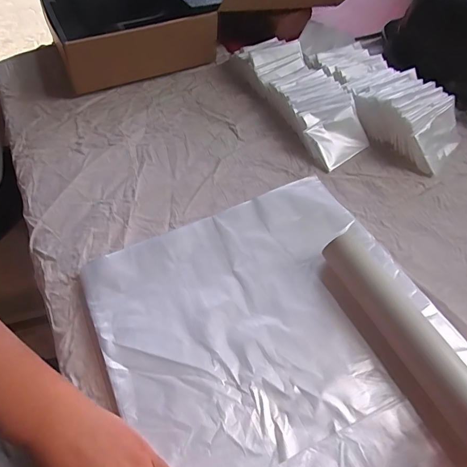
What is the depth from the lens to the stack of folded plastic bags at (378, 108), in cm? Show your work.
Edge pixels: (308, 56), (452, 152)
Actual span across the view ≈ 25.8 cm
Span in the image = sqrt((452 - 308)^2 + (152 - 56)^2) = 173 px
Focal length ≈ 370 px
Distance = focal length * actual span / span in the image = 370 * 25.8 / 173 = 55.2 cm
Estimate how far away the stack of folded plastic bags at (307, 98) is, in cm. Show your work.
Edge pixels: (259, 43), (355, 155)
Actual span across the view ≈ 22.7 cm
Span in the image = sqrt((355 - 259)^2 + (155 - 43)^2) = 148 px
Distance = focal length * actual span / span in the image = 370 * 22.7 / 148 = 56.8 cm
